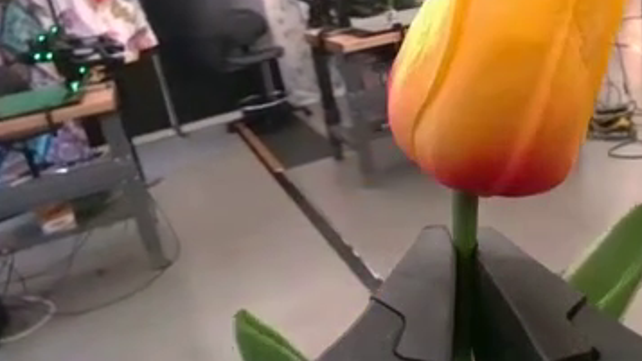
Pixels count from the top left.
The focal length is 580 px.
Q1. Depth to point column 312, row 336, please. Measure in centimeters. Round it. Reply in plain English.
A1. The depth at point column 312, row 336 is 221 cm.

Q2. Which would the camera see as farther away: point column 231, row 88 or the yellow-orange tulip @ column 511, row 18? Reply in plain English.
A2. Between the yellow-orange tulip @ column 511, row 18 and point column 231, row 88, the one that lies farther from the camera is point column 231, row 88.

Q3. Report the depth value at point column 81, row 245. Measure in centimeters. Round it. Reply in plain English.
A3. The depth at point column 81, row 245 is 340 cm.

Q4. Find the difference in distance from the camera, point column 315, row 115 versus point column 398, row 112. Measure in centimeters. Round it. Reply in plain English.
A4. The offset in depth of point column 315, row 115 relative to point column 398, row 112 is 486 cm.

